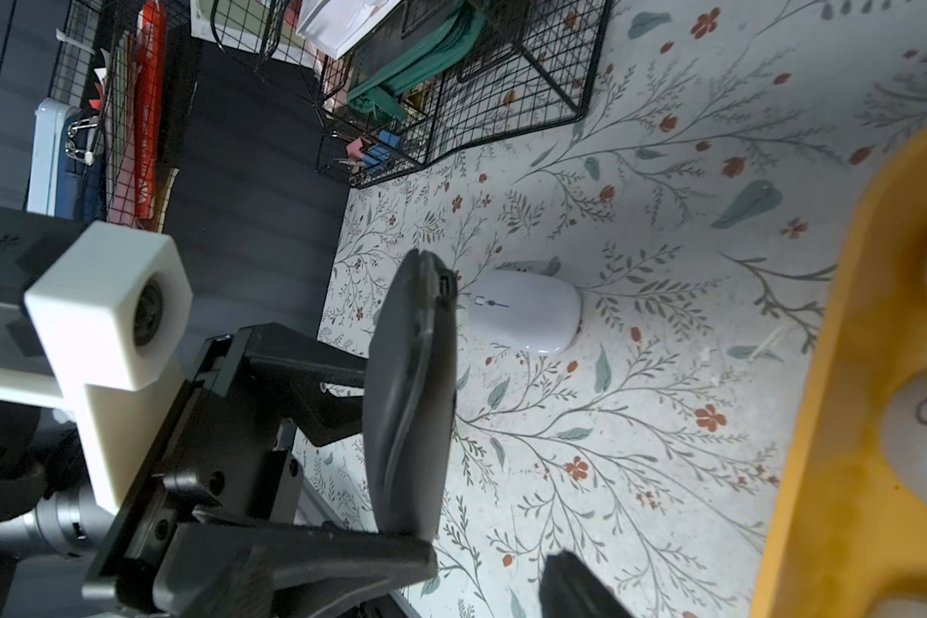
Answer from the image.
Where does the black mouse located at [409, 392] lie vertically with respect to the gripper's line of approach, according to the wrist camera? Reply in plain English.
Just 0.023 m up.
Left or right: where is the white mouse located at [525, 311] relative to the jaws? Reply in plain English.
From what I can see, right.
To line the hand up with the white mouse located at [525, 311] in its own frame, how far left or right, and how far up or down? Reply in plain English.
It's 0.087 m right and 0.044 m down.
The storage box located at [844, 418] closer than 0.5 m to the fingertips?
yes
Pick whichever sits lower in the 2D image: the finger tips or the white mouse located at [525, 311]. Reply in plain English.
In the 2D image, the finger tips appear lower than the white mouse located at [525, 311].
